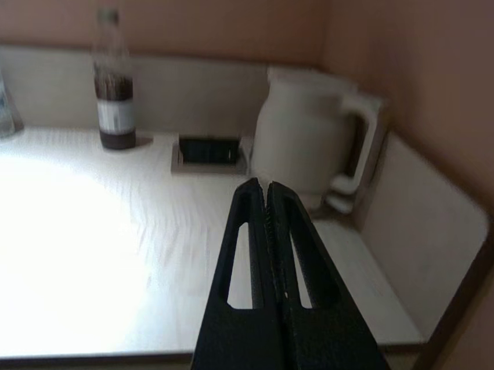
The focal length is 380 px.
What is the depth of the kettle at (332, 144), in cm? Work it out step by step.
True size ≈ 17.3 cm
Opposite edges: (256, 128), (378, 154)
Size in the image = √((378 − 256)² + (154 − 128)²) = 125 px
Distance from the camera = focal length × true size / size in the image = 380 × 17.3 / 125 = 52.6 cm
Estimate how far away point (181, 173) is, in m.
0.639
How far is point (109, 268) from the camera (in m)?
0.436
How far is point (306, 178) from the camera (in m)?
0.515
